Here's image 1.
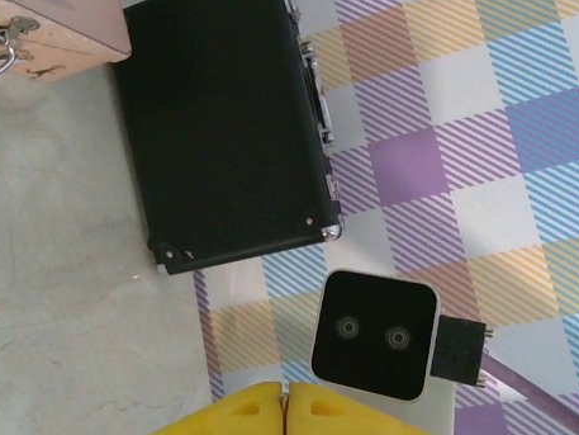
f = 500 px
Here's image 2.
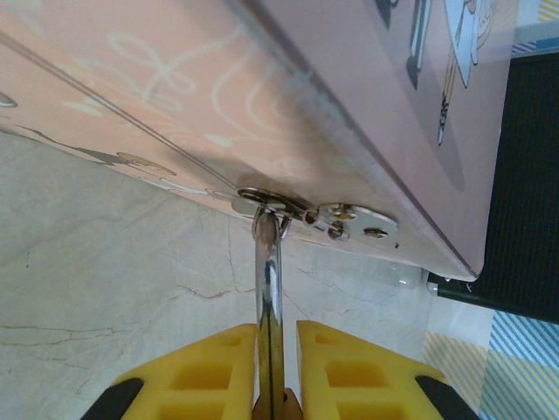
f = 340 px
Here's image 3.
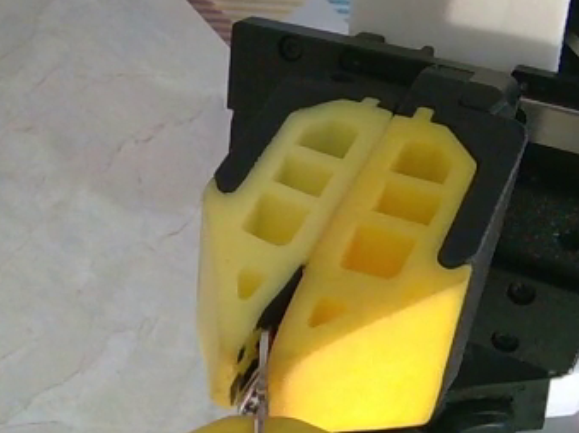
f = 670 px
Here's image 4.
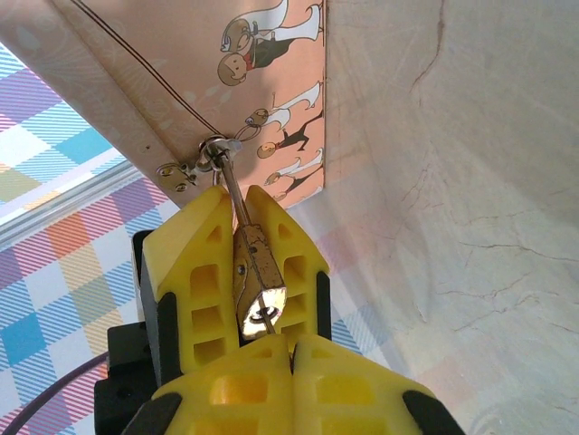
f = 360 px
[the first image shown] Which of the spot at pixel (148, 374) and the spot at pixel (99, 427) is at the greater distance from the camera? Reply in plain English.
Looks like the spot at pixel (148, 374).

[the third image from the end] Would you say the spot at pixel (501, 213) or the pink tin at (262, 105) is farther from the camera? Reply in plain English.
Farther: the spot at pixel (501, 213)

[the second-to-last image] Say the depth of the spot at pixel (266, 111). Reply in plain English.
Depth: 13.9 cm.

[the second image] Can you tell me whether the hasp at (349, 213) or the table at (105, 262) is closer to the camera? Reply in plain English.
The hasp, by the look of it.

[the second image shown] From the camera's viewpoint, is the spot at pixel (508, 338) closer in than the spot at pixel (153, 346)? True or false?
False.

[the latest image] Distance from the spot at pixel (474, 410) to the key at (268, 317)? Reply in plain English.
Around 15.9 cm.

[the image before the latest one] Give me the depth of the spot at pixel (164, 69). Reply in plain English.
That's 52.5 cm.

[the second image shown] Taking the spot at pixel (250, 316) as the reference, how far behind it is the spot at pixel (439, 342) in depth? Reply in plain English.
Close to 37.5 cm.

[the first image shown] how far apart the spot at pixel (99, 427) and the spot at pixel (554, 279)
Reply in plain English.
Around 51.9 cm.

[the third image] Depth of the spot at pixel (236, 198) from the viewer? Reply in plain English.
Roughly 12.3 cm.

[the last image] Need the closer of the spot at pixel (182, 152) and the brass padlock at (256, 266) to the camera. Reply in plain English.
It's the brass padlock at (256, 266).

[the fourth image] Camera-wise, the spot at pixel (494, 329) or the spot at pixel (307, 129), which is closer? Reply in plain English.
The spot at pixel (494, 329) is closest.

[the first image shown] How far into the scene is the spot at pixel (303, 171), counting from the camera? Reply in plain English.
Roughly 49.6 cm.

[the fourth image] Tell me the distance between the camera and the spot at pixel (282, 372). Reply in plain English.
About 7.0 cm from the camera.

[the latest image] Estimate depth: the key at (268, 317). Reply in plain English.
Estimated at 11.3 cm.

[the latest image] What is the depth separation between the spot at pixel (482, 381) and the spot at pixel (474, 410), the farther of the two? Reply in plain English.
Approximately 3.5 cm.

